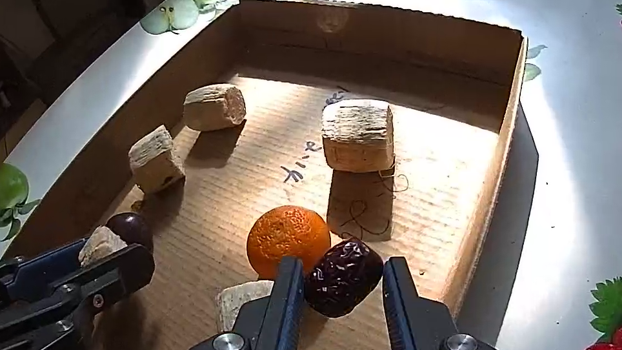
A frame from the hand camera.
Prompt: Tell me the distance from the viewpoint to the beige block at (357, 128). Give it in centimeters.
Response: Roughly 17.0 cm.

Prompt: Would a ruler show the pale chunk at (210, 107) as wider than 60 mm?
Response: No.

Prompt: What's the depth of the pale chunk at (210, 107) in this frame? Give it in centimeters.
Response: Roughly 21.3 cm.

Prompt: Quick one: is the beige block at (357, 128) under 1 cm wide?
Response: No.

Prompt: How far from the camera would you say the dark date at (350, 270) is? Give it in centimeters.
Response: Roughly 11.6 cm.

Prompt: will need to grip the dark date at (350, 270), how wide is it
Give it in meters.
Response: Roughly 0.018 m.

